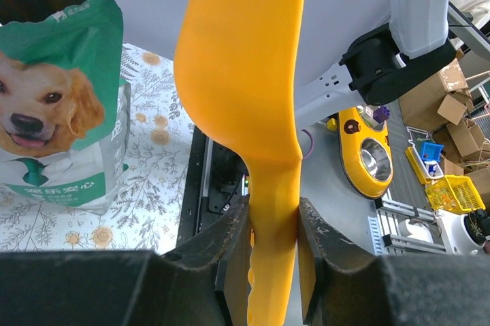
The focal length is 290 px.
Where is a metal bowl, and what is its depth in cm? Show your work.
Pixel: (377, 162)
Edge pixels: (365, 138), (386, 180)
Span in the image = √((386 − 365)² + (180 − 138)²) = 47 px
Physical span ≈ 13.8 cm
Depth = focal length × physical span / span in the image = 290 × 13.8 / 47 = 85.1 cm
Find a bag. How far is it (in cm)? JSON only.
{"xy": [58, 95], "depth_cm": 24.5}
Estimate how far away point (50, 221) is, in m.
0.43
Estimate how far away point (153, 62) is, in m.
0.68
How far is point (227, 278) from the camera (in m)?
0.07
